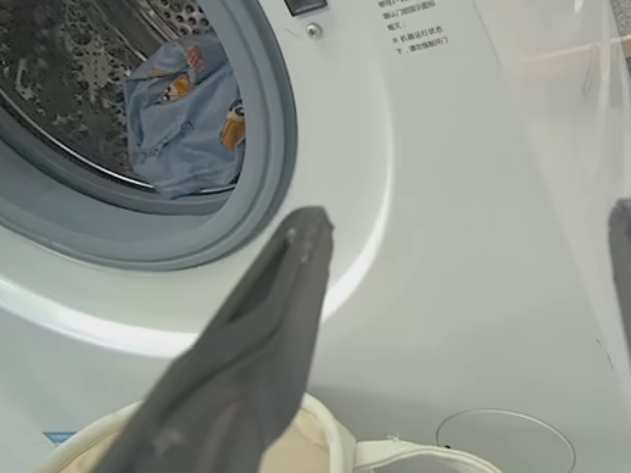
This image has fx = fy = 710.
> Taking 400 mm as the threshold, is pixel (x=621, y=20) beyond it from the camera? Yes or no?
Yes
> depth from camera for pixel (x=541, y=358)
Tell me briefly.
The depth of pixel (x=541, y=358) is 484 mm.
> How far away from the viewer does pixel (x=331, y=125) sit? Tell me briefly.
Pixel (x=331, y=125) sits 437 mm from the camera.
> Tell me which of pixel (x=32, y=69) and pixel (x=197, y=398) is more distant from the lens. Tell me briefly.
Between pixel (x=197, y=398) and pixel (x=32, y=69), the one that lies farther from the camera is pixel (x=32, y=69).
> Which one is deeper in the image, pixel (x=581, y=419) or pixel (x=525, y=125)? Tell me briefly.
Between pixel (x=525, y=125) and pixel (x=581, y=419), the more distant from the lens is pixel (x=581, y=419).
> Using depth, how far is pixel (x=621, y=20) from pixel (x=525, y=125)? Tell me briefly.
Pixel (x=621, y=20) and pixel (x=525, y=125) sit about 747 mm from each other.
